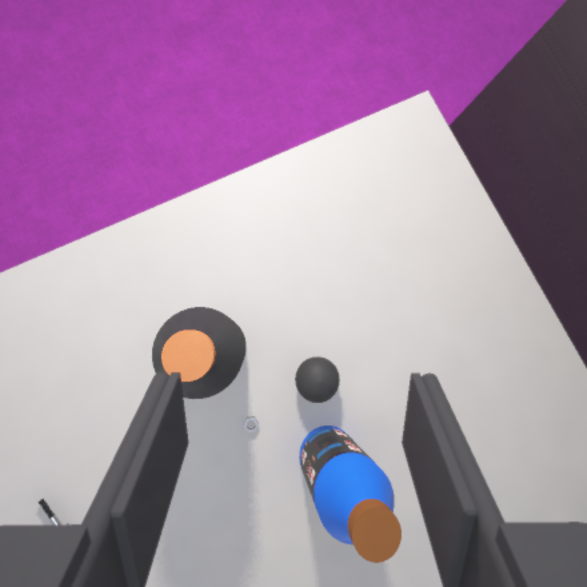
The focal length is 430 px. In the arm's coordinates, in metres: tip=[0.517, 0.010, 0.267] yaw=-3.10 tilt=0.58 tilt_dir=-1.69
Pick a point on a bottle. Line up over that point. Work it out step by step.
Bottle: at (199, 351)
Where the gripper would land: (263, 354)
Offset right in the picture ≈ -0.043 m
Offset up in the picture ≈ 0.010 m
Picture right, in the arm's axes = (cos(yaw), sin(yaw)) = (cos(-3.10), sin(-3.10)) = (-0.999, -0.042)
Picture up, in the arm's axes = (-sin(yaw), cos(yaw)) = (0.042, -0.999)
Move = offset right * picture right + offset up * picture up = -0.043 * (-0.999, -0.042) + 0.010 * (0.042, -0.999) = (0.043, -0.008) m
Target = tip + move = (0.517, 0.010) + (0.043, -0.008) = (0.560, 0.002) m
Distance to move = sqrt(0.043^2 + (-0.008)^2) = 0.044 m
Lined up to begin with (within 0.02 m)? 0.044 >= 0.02, so no
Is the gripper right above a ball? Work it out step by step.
Ball: at (316, 379)
Where the gripper would land: (263, 354)
Offset right in the picture ≈ 0.047 m
Offset up in the picture ≈ -0.020 m
Picture right, in the arm's axes = (cos(yaw), sin(yaw)) = (cos(-3.10), sin(-3.10)) = (-0.999, -0.042)
Picture up, in the arm's axes = (-sin(yaw), cos(yaw)) = (0.042, -0.999)
Move = offset right * picture right + offset up * picture up = 0.047 * (-0.999, -0.042) + (-0.020) * (0.042, -0.999) = (-0.048, 0.018) m
Target = tip + move = (0.517, 0.010) + (-0.048, 0.018) = (0.469, 0.028) m
Distance to move = sqrt((-0.048)^2 + 0.018^2) = 0.051 m
Lined up (within 0.02 m)? 0.051 >= 0.02, so no
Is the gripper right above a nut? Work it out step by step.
Nut: at (248, 419)
Where the gripper would land: (263, 354)
Offset right in the picture ≈ -0.013 m
Offset up in the picture ≈ -0.059 m
Picture right, in the arm's axes = (cos(yaw), sin(yaw)) = (cos(-3.10), sin(-3.10)) = (-0.999, -0.042)
Picture up, in the arm's axes = (-sin(yaw), cos(yaw)) = (0.042, -0.999)
Move = offset right * picture right + offset up * picture up = -0.013 * (-0.999, -0.042) + (-0.059) * (0.042, -0.999) = (0.011, 0.059) m
Target = tip + move = (0.517, 0.010) + (0.011, 0.059) = (0.528, 0.069) m
Distance to move = sqrt(0.011^2 + 0.059^2) = 0.060 m
Lined up (within 0.02 m)? 0.060 >= 0.02, so no
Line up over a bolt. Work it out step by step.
Bolt: at (50, 512)
Where the gripper would land: (263, 354)
Offset right in the picture ≈ -0.184 m
Offset up in the picture ≈ -0.132 m
Picture right, in the arm's axes = (cos(yaw), sin(yaw)) = (cos(-3.10), sin(-3.10)) = (-0.999, -0.042)
Picture up, in the arm's axes = (-sin(yaw), cos(yaw)) = (0.042, -0.999)
Move = offset right * picture right + offset up * picture up = -0.184 * (-0.999, -0.042) + (-0.132) * (0.042, -0.999) = (0.178, 0.140) m
Target = tip + move = (0.517, 0.010) + (0.178, 0.140) = (0.695, 0.150) m
Distance to move = sqrt(0.178^2 + 0.140^2) = 0.226 m
Lined up to begin with (within 0.02 m)? 0.226 >= 0.02, so no
